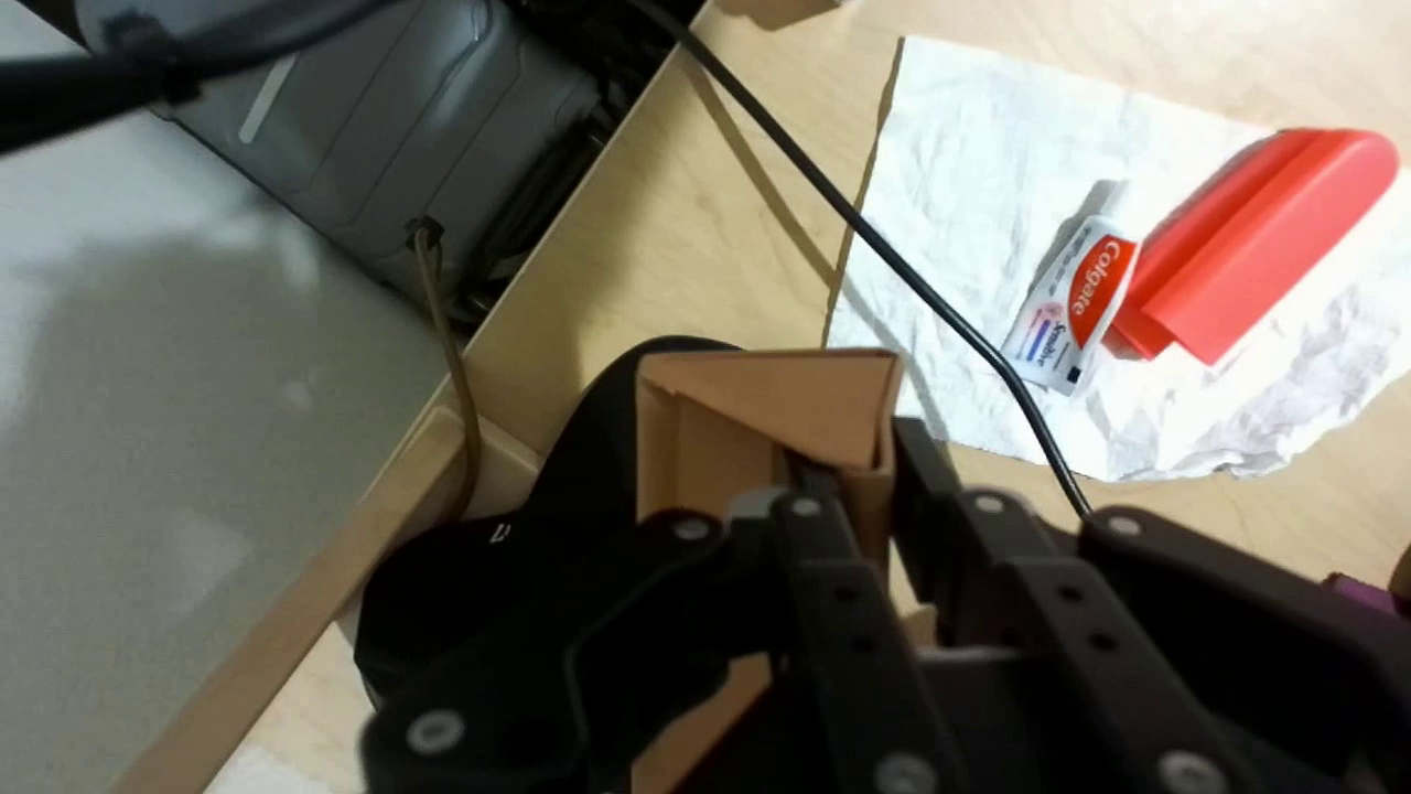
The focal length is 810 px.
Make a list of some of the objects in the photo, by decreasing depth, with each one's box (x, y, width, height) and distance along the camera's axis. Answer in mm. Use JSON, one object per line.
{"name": "gray suitcase", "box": [76, 0, 523, 299], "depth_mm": 879}
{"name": "Colgate toothpaste tube", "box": [1001, 183, 139, 212], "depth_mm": 382}
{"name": "white paper towel", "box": [828, 37, 583, 444], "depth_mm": 359}
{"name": "red plastic case", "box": [1113, 129, 286, 235], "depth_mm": 339}

